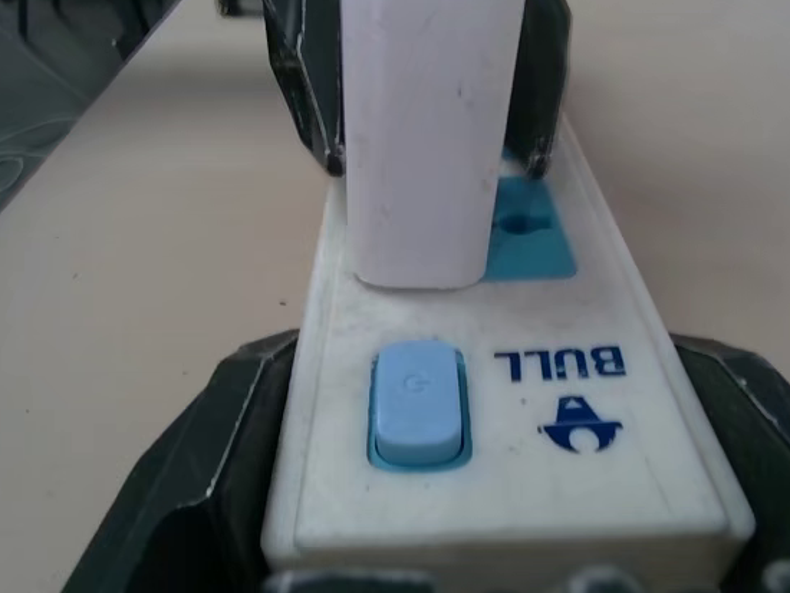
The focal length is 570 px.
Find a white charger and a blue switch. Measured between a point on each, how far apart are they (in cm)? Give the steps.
White charger: pixel (430, 15), depth ≈ 6.8 cm
Blue switch: pixel (417, 412), depth ≈ 7.1 cm
Offset across the image ≈ 4.8 cm
Depth offset = 7.1 − 6.8 = 0.3 cm
Distance = √(offset across the image² + depth offset²) = √(4.8² + 0.3²) = 4.8 cm
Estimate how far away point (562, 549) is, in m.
0.064
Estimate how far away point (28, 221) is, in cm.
17.8
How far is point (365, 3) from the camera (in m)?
0.067
